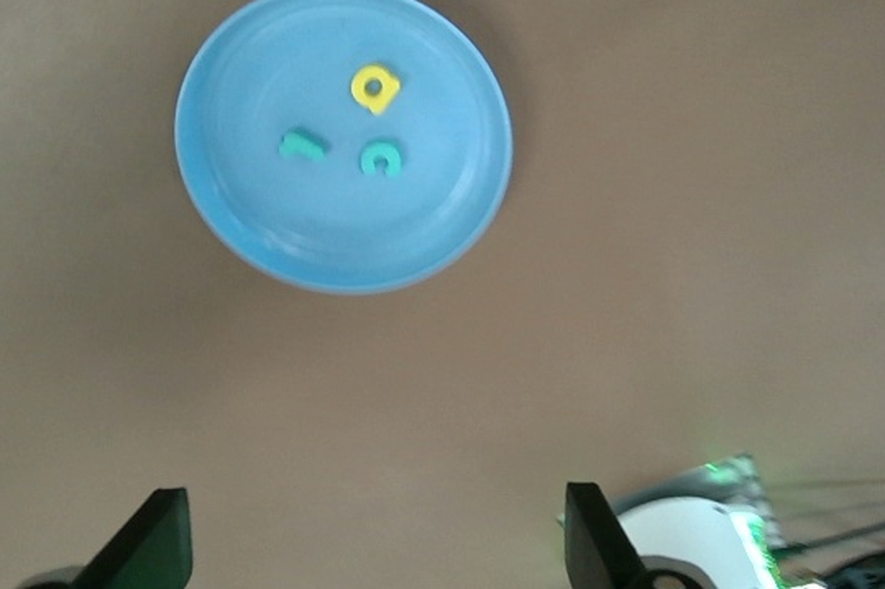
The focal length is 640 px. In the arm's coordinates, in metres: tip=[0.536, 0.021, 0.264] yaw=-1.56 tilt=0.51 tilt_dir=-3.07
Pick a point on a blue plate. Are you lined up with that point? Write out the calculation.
Blue plate: pixel (245, 210)
Going straight down, the gripper lands at: (387, 115)
Offset right in the picture ≈ -0.093 m
Offset up in the picture ≈ -0.058 m
Picture right, in the arm's axes = (cos(yaw), sin(yaw)) = (cos(-1.56), sin(-1.56)) = (0.011, -1.000)
Picture up, in the arm's axes = (-sin(yaw), cos(yaw)) = (1.000, 0.011)
Move = offset right × picture right + offset up × picture up = -0.093 × (0.011, -1.000) + (-0.058) × (1.000, 0.011) = (-0.059, 0.092) m
Goal = tip + move = (0.536, 0.021) + (-0.059, 0.092) = (0.477, 0.113) m
Distance to move = √((-0.059)² + 0.092²) = 0.109 m
Lined up (within 0.02 m)? 0.109 ≥ 0.02, so no
